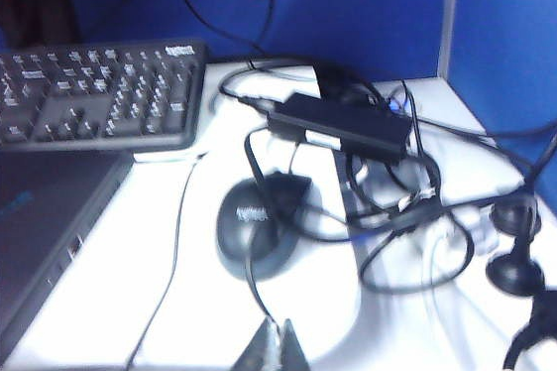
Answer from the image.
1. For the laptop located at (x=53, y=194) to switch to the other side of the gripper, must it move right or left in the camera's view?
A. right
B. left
A. right
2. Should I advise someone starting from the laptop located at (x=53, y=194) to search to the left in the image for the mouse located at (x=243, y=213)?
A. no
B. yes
A. no
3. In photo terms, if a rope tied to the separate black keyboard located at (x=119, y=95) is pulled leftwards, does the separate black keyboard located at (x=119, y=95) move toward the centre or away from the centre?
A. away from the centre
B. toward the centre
A. away from the centre
